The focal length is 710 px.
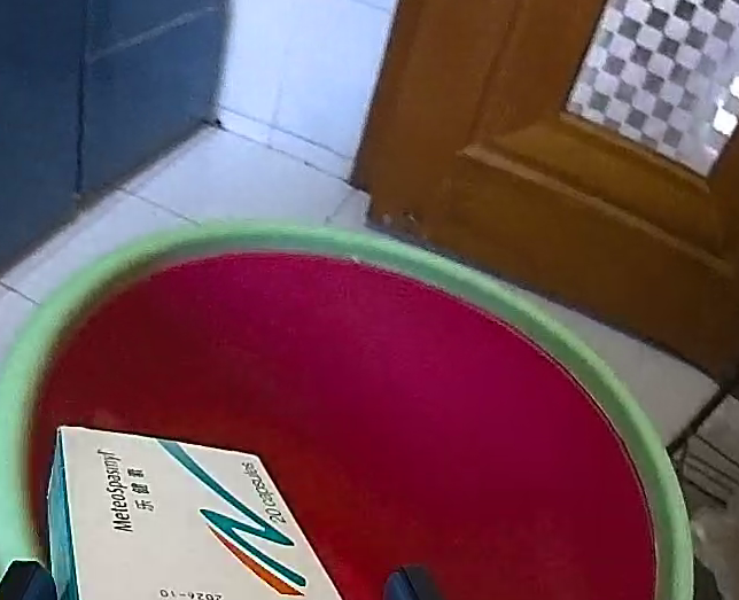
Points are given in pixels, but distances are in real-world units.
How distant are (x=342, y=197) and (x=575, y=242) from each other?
0.422 metres

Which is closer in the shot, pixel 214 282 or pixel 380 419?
pixel 214 282

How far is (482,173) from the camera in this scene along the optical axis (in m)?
1.098

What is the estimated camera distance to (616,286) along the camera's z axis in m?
1.147

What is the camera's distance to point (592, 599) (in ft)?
0.882

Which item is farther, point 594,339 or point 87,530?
point 594,339

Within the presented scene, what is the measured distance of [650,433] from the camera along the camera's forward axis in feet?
0.888

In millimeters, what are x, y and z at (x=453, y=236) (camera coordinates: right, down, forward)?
(143, -106, 1182)

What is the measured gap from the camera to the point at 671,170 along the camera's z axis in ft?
3.314

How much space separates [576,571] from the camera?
0.286 m

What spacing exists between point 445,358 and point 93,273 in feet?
0.554

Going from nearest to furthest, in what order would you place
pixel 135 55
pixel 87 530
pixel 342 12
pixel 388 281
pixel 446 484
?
pixel 87 530
pixel 388 281
pixel 446 484
pixel 135 55
pixel 342 12

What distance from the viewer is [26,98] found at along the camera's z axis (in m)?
0.799

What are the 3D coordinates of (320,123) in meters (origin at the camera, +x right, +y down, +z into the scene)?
(-0.082, -0.328, 1.287)

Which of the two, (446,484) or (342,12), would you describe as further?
(342,12)

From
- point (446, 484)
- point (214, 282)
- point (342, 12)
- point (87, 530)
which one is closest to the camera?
point (87, 530)

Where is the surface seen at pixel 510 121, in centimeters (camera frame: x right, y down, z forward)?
(21.9, -27.1, 104.0)

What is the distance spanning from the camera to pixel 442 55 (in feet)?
3.285

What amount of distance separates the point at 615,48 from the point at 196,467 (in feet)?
3.207

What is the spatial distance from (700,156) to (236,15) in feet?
2.677

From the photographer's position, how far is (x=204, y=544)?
0.117m

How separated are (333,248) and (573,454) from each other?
138mm

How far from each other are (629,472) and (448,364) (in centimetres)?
10.0
